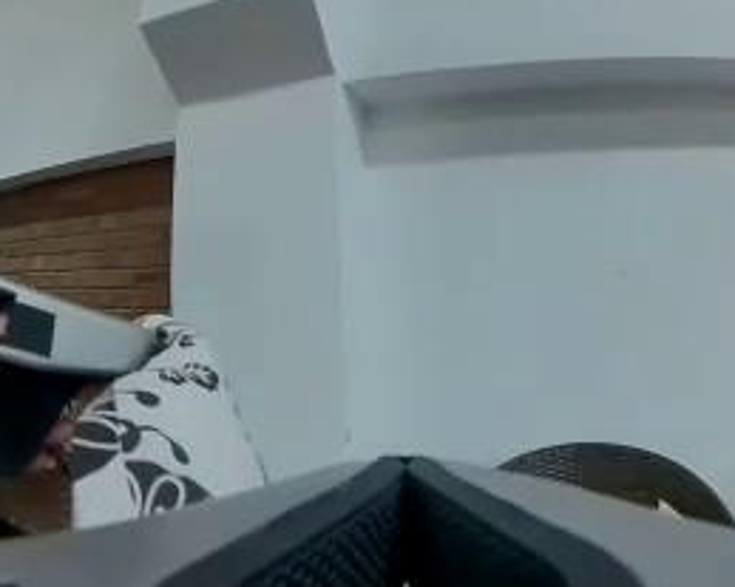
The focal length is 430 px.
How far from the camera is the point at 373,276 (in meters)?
1.01

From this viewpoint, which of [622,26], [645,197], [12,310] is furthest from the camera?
[645,197]

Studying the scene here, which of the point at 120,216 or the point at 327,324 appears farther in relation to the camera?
the point at 120,216

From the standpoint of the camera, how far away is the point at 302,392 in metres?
0.86

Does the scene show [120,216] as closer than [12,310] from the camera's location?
No

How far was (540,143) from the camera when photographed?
2.987 feet

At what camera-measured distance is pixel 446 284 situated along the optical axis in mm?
969

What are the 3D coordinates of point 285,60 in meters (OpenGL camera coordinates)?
(-0.185, 0.499, -0.842)

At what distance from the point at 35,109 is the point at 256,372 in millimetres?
1246

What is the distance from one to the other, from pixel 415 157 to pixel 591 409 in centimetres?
71.9

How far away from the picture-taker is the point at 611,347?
872mm

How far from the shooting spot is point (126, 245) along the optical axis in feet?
4.07

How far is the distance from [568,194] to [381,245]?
1.489 feet

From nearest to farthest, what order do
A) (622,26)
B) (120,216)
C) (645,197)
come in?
(622,26) → (645,197) → (120,216)

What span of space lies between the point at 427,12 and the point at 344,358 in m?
0.76

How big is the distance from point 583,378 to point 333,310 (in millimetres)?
572

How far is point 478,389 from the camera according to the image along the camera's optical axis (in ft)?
3.12

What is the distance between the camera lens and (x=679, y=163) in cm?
82.4

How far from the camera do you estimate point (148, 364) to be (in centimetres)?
18.7

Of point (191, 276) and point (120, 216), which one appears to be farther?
point (120, 216)

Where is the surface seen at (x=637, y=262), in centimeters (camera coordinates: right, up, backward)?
(60.5, 6.2, -85.6)

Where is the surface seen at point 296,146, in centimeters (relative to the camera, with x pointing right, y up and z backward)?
(-15.3, 30.9, -86.6)

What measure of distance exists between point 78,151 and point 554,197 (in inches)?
53.02
